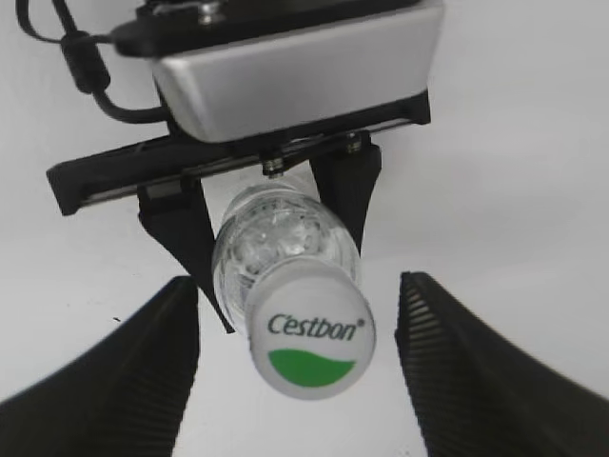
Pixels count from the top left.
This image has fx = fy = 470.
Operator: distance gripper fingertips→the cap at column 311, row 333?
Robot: ~20 mm.
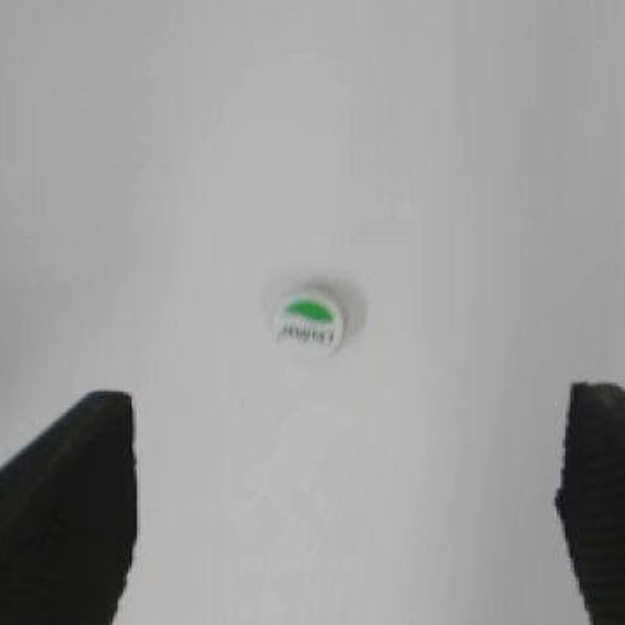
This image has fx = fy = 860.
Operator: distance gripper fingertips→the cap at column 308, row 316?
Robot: ~238 mm.
